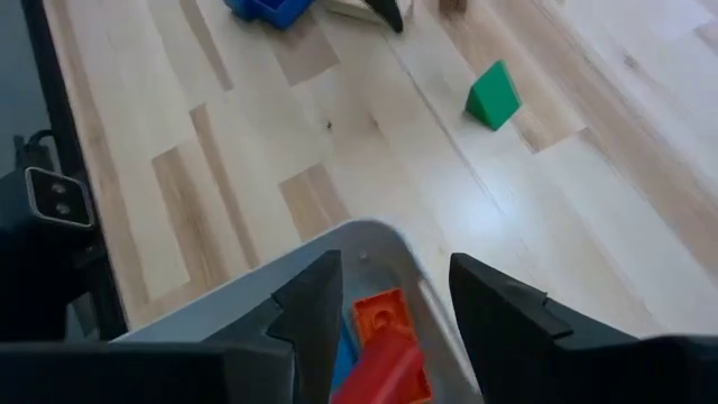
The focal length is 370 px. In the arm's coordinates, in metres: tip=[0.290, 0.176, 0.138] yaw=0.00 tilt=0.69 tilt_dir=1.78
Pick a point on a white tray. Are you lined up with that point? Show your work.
White tray: at (370, 241)
Going straight down, the gripper lands at: (415, 290)
Gap right in the image ≈ -0.024 m
Gap up in the image ≈ 0.026 m
Image right, in the arm's axes = (cos(yaw), sin(yaw)) = (cos(0.00), sin(0.00)) = (1.000, 0.000)
Image up, in the arm's axes = (-sin(yaw), cos(yaw)) = (0.000, 1.000)
Move = gap right * image right + gap up * image up = -0.024 * (1.000, 0.000) + 0.026 * (0.000, 1.000) = (-0.024, 0.026) m
New position = tip + move = (0.290, 0.176) + (-0.024, 0.026) = (0.266, 0.202) m
Distance to move = sqrt((-0.024)^2 + 0.026^2) = 0.035 m
Lined up (within 0.02 m)? 0.035 >= 0.02, so no
